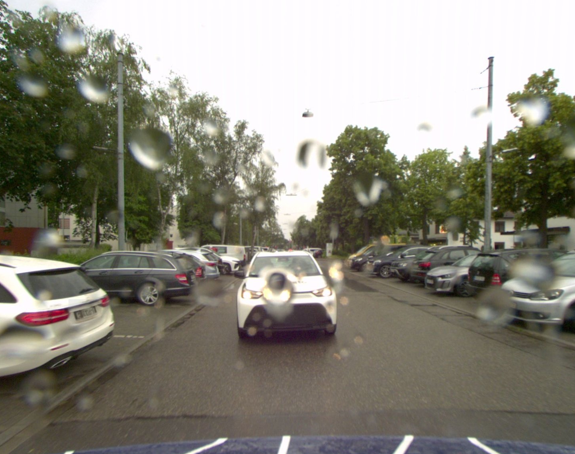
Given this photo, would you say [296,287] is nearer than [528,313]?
Yes

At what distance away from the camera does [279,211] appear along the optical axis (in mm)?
42048

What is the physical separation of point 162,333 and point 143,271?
9.84 feet

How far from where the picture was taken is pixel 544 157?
18.7 meters

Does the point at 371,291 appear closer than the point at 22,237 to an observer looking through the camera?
Yes

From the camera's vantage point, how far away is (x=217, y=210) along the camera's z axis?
38950mm

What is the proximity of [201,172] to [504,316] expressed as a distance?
28182mm

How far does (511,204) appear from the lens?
66.3 feet

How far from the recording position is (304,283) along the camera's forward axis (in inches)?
226

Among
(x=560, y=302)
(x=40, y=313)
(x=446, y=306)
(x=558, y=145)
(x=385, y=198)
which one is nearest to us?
(x=40, y=313)

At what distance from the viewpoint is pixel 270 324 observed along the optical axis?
543 cm

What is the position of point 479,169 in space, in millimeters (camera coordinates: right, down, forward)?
(11858, -3486, 22711)

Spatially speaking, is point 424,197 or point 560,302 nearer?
point 560,302

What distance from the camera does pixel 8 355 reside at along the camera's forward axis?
354 cm

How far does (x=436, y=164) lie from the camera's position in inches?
1404

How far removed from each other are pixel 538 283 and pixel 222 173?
32.9 metres

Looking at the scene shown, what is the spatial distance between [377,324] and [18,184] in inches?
905

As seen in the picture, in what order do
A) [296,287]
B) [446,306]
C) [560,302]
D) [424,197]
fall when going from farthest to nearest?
[424,197] → [446,306] → [560,302] → [296,287]

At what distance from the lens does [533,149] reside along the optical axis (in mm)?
18697

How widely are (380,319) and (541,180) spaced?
15506 millimetres

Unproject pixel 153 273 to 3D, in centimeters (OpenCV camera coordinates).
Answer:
(-362, 129, 973)

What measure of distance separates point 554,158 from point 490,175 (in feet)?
13.2

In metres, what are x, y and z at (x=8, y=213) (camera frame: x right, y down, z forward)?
(-26.76, -1.22, 35.04)
